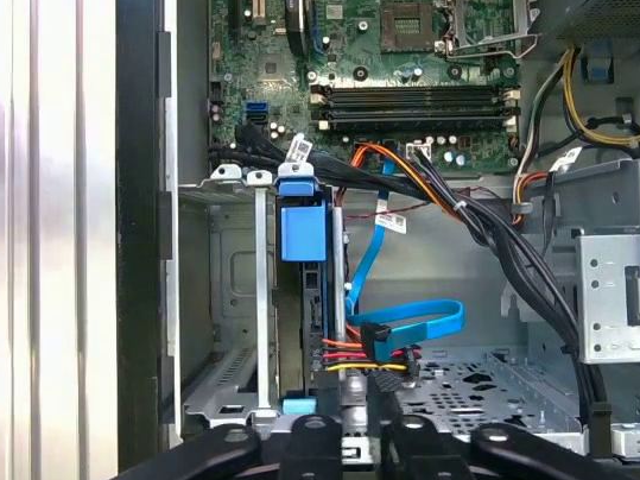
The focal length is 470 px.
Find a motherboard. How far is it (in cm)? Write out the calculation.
Position in the image: (357, 32)
Edges: (211, 48), (530, 48)
Size in pixels = 530 - 211 = 319 px
True size ~ 24.5 cm
Distance = focal length * true size / size in pixels = 470 * 24.5 / 319 = 36.1 cm
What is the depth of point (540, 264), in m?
0.281
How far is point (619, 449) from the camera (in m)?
0.214
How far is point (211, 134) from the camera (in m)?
0.371
